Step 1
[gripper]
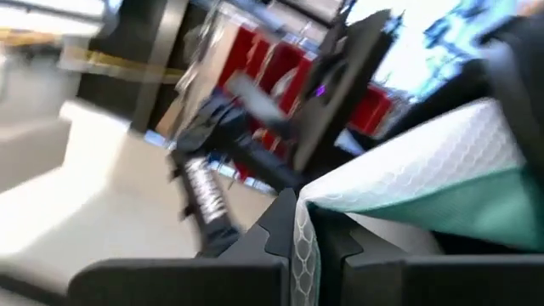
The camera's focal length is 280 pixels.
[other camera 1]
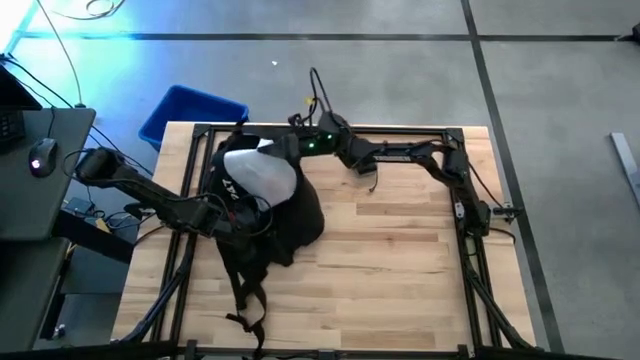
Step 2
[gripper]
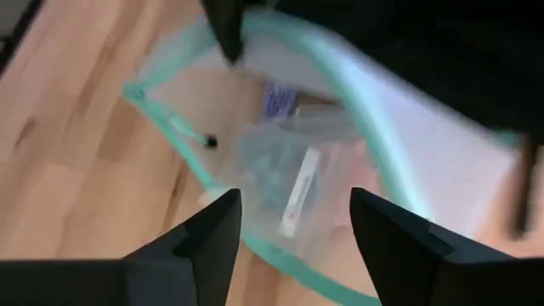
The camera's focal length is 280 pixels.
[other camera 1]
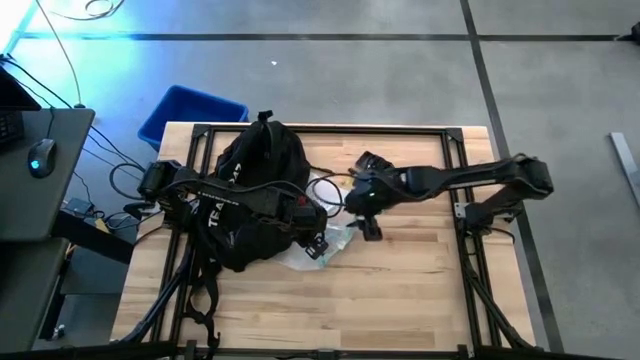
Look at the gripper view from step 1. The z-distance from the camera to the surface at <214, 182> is 0.371m.
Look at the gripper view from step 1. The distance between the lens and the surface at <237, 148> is 0.434m.
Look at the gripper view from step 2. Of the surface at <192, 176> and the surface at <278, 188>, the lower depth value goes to the surface at <278, 188>.
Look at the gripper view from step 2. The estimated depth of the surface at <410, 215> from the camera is 0.080m.
